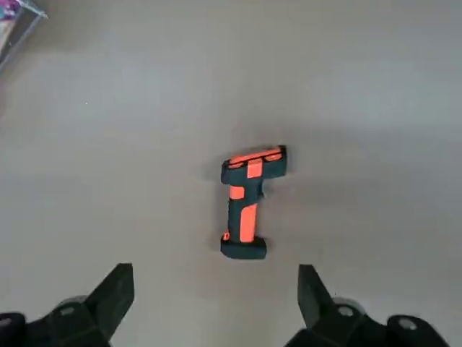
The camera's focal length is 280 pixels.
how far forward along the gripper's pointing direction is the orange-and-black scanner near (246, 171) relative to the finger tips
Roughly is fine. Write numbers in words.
Twenty-six centimetres.
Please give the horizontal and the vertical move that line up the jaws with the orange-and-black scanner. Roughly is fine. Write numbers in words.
Right by two centimetres / up by three centimetres.
